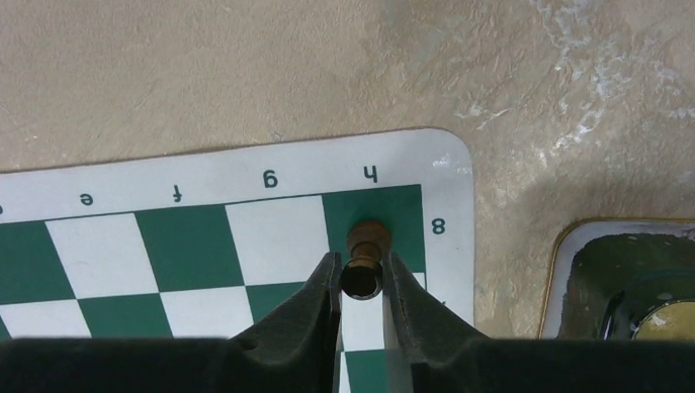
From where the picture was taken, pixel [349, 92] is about 6.1 inches away.
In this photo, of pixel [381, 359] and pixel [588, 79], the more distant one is pixel [381, 359].
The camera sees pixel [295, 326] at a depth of 3.3 inches.
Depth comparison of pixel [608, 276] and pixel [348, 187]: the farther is pixel [348, 187].
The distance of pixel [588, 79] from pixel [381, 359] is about 5.4 inches.
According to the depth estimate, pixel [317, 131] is 6.3 inches from the camera.
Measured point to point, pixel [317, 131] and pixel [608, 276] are 4.2 inches apart.
